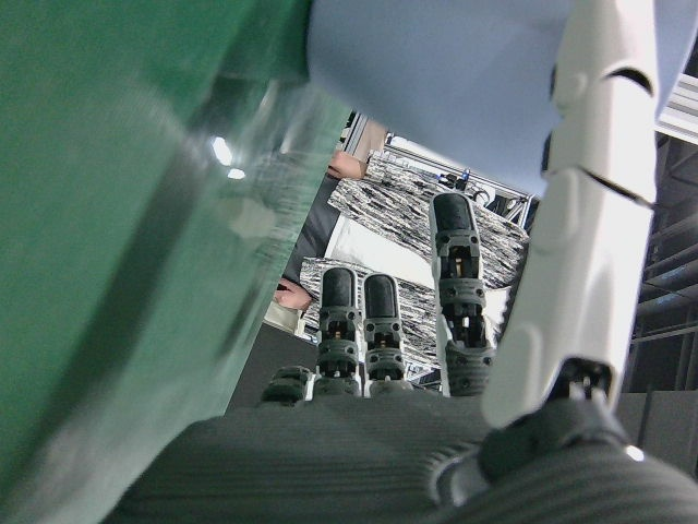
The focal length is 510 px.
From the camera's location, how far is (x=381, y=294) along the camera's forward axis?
0.849ft

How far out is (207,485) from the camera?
8.9cm

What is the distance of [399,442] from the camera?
94 millimetres

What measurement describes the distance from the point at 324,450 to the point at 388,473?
0.045 ft

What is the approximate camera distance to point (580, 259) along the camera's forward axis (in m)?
0.08

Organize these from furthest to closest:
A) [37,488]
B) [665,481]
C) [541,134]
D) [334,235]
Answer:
[334,235], [541,134], [37,488], [665,481]

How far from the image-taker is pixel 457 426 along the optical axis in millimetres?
98

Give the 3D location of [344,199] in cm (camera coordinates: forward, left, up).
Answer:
(140.8, 1.8, 18.5)

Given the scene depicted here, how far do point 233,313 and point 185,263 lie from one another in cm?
7.6

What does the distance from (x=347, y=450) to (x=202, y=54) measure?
7.6cm

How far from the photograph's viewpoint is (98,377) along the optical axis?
104 millimetres

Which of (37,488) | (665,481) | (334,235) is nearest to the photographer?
(665,481)

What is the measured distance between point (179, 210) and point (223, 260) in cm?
4.5

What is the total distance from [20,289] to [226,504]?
4.8 centimetres

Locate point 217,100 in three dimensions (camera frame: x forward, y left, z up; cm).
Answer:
(10.3, 2.7, 3.3)

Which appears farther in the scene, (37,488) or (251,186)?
(251,186)

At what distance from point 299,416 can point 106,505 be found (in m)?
0.08

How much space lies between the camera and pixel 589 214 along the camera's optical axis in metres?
0.08

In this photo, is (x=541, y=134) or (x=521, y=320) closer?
(x=521, y=320)

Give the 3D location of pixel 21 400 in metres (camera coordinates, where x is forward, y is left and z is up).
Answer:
(0.081, 0.053, -0.022)

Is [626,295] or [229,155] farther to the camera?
[229,155]

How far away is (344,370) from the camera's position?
219 mm

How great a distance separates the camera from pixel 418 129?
0.16 meters
